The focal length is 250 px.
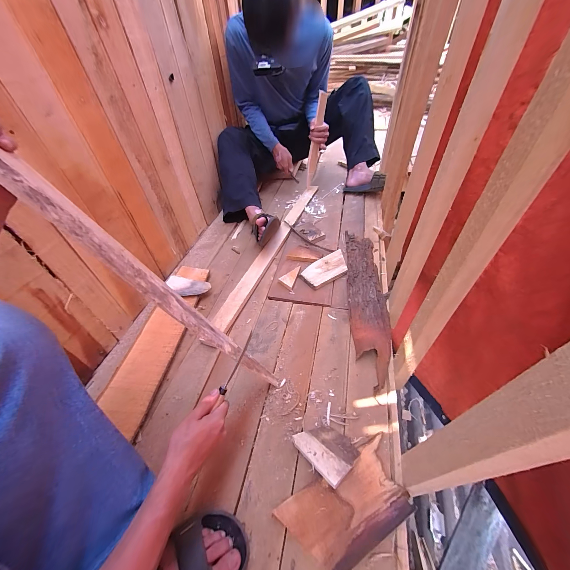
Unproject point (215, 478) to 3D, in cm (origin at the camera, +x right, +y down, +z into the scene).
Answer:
(-13.1, 36.8, 46.9)

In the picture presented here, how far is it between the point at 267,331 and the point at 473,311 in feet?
2.288

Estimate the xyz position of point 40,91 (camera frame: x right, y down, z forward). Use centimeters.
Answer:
(-46.0, -36.4, 46.4)

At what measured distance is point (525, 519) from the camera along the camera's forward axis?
55.4 cm

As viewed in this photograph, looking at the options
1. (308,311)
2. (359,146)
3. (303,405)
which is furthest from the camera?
(359,146)

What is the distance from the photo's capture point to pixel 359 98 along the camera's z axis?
112.2cm

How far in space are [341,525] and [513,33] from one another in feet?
2.485

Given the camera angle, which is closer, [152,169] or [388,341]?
[388,341]

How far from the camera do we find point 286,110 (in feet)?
3.843

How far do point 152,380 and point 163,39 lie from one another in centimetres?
94.0

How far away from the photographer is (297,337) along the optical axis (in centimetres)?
66.9

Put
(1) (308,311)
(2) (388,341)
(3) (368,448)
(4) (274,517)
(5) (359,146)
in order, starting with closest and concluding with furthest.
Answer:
(4) (274,517) < (3) (368,448) < (2) (388,341) < (1) (308,311) < (5) (359,146)

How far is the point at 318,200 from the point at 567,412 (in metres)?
1.129

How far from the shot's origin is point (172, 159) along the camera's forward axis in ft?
2.729

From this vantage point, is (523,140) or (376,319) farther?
(376,319)

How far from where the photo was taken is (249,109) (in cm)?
114.9

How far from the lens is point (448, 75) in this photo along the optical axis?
49.5cm

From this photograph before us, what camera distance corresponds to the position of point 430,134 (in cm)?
58.4

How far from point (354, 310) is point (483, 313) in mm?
471

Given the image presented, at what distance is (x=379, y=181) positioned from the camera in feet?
3.661

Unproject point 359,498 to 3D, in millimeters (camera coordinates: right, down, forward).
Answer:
(129, 367, 425)

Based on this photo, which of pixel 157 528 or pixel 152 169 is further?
pixel 152 169

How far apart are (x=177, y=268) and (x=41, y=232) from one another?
38.9cm
